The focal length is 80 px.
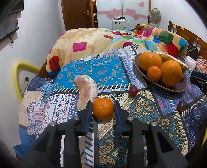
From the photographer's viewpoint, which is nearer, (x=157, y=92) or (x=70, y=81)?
(x=157, y=92)

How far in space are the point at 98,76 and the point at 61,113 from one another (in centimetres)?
12.7

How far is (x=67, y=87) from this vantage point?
18.7 cm

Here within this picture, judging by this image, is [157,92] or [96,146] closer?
[96,146]

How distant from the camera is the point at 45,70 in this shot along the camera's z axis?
1.511ft

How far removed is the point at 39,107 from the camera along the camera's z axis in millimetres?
211

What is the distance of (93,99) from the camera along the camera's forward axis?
138 mm

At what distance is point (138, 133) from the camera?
5.4 centimetres

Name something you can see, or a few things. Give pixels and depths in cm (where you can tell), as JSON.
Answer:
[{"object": "plate", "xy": [181, 88]}, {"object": "small orange", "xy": [103, 108], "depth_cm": 11.4}]

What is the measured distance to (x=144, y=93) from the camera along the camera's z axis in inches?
6.18

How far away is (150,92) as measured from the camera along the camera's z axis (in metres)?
0.156

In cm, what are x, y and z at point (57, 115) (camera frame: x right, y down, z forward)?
(-9.4, 6.4, 13.2)

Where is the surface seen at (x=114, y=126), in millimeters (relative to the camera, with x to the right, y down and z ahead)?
(18, 71, 116)

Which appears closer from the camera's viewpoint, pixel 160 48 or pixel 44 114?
pixel 44 114

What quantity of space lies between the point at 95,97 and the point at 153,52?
18.0 cm

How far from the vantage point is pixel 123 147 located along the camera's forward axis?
89 mm

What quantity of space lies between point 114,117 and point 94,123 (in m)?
0.036

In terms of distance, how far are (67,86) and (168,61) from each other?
0.253 meters
